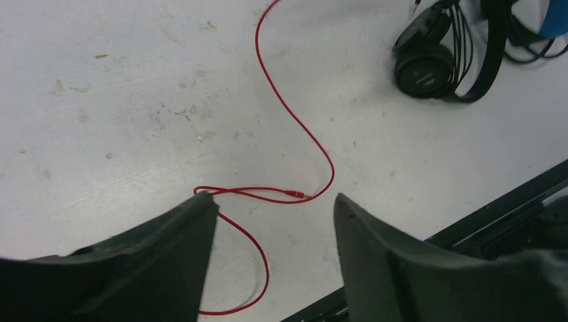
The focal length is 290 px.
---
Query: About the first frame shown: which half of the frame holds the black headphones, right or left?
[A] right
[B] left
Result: [A] right
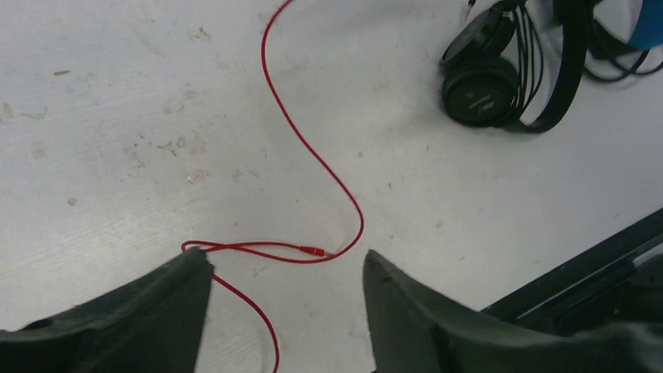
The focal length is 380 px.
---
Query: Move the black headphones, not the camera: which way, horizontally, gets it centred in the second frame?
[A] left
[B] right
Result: [A] left
